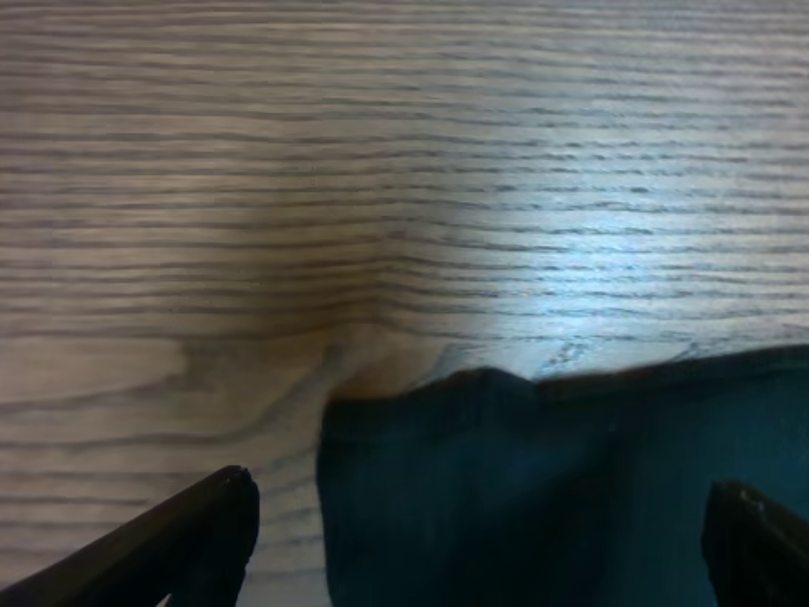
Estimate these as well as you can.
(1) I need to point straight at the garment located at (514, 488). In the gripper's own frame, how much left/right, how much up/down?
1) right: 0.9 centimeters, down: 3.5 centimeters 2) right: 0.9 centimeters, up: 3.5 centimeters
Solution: 1
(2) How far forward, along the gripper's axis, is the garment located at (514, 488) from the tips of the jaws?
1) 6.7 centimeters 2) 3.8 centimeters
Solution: 2
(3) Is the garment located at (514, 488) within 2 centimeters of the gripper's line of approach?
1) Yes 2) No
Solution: 2
